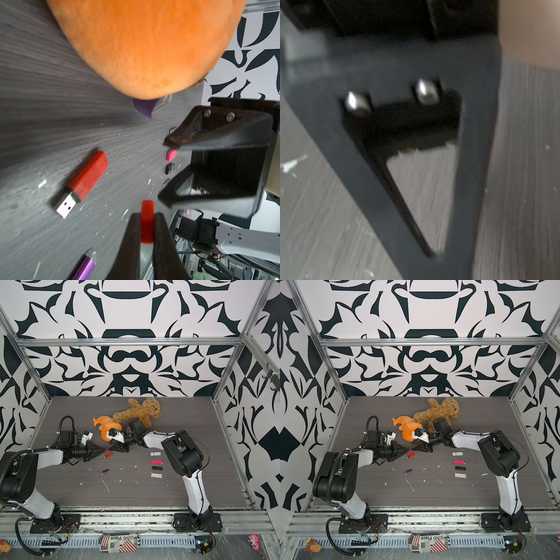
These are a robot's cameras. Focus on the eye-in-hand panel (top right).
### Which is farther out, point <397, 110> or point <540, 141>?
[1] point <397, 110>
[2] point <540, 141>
2

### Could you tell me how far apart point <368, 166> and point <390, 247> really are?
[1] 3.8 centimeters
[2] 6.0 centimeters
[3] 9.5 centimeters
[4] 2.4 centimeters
4

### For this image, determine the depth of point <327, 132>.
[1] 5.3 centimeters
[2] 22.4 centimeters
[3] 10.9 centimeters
3

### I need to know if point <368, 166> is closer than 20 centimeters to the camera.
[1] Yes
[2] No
1

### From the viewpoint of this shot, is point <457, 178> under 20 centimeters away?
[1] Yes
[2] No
1

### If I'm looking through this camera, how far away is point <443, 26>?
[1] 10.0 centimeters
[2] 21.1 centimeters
1

